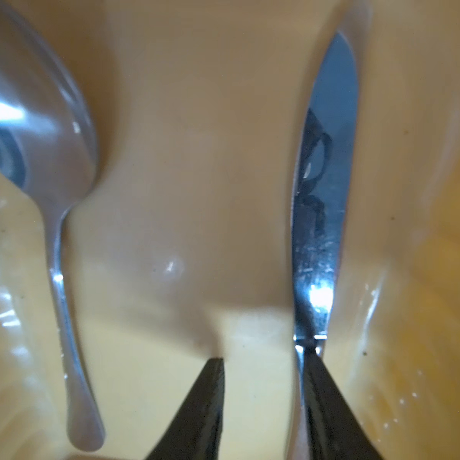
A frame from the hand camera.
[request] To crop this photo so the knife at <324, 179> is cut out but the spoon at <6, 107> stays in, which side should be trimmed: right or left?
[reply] Right
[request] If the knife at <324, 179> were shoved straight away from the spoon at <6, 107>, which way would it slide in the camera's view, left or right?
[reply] Right
